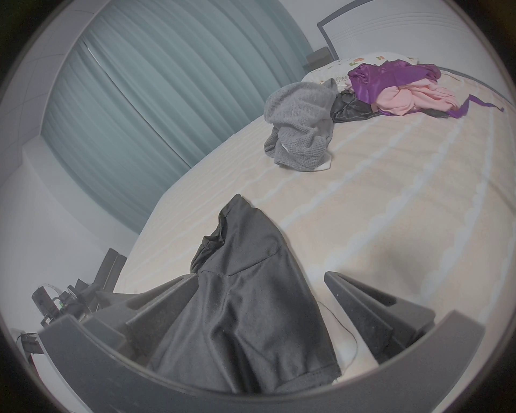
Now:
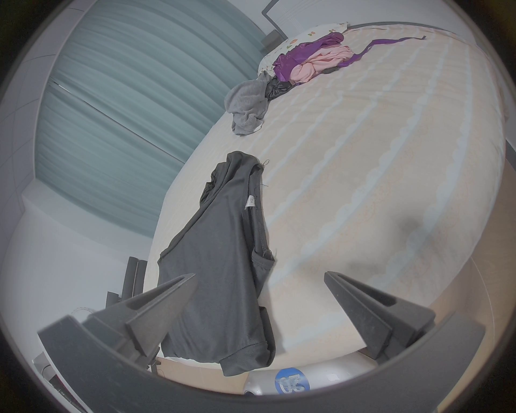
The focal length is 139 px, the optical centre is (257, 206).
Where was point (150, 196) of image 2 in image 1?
[146, 191]
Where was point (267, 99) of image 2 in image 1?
[332, 119]
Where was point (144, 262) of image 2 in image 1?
[124, 258]
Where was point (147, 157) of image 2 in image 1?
[153, 149]
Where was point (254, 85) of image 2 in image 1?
[320, 92]
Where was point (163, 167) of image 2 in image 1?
[167, 165]
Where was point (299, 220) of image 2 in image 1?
out of view
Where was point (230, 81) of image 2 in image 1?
[264, 90]
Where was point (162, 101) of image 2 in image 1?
[183, 92]
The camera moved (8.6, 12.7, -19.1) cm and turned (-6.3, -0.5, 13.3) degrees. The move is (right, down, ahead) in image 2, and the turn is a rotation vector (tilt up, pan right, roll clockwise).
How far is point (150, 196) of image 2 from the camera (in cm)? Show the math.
Match in image 1: (146, 191)
Lens distortion: too large to triangulate
Estimated depth ~ 165.6 cm
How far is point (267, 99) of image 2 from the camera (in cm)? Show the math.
Match in image 1: (332, 119)
Lens distortion: too large to triangulate
Estimated depth ~ 43.5 cm
